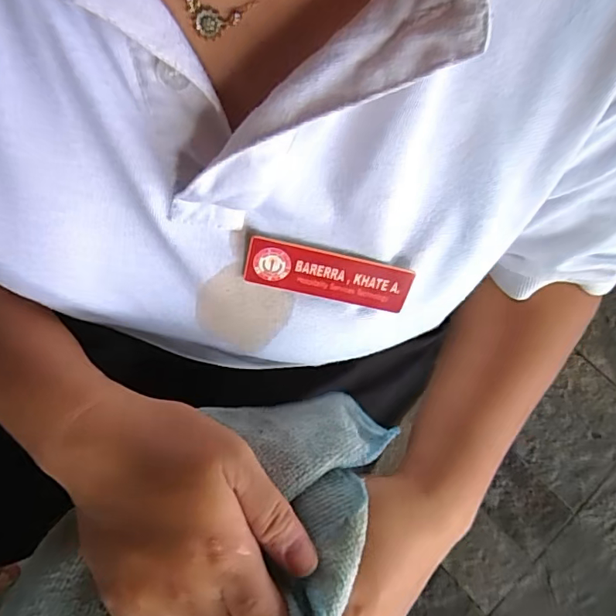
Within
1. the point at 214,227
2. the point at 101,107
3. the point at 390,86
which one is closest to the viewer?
the point at 390,86

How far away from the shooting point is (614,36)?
0.153m

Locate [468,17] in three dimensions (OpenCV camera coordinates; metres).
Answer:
(0.041, -0.074, 0.129)

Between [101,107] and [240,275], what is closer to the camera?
[101,107]

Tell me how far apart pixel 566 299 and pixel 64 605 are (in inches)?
12.25

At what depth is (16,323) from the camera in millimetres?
232

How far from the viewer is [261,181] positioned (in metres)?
0.176

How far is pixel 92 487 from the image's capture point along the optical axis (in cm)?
20.7

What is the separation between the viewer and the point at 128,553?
198 millimetres

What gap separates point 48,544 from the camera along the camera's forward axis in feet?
0.759

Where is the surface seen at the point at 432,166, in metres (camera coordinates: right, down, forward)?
(0.046, -0.053, 0.189)

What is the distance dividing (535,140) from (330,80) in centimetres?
8.2

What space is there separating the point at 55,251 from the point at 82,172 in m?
0.038

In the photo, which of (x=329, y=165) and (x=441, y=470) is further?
(x=441, y=470)

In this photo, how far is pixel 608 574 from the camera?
722 mm

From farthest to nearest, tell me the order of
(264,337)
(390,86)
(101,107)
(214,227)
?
(264,337), (214,227), (101,107), (390,86)

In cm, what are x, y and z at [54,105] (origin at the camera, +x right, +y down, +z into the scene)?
(-8.6, -6.8, 17.1)

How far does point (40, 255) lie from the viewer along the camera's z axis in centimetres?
20.4

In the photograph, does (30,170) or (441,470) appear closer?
(30,170)

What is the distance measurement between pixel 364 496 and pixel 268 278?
110 mm

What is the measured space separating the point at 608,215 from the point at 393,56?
0.158 meters

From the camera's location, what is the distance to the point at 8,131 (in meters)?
0.175

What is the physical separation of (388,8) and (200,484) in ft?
0.582
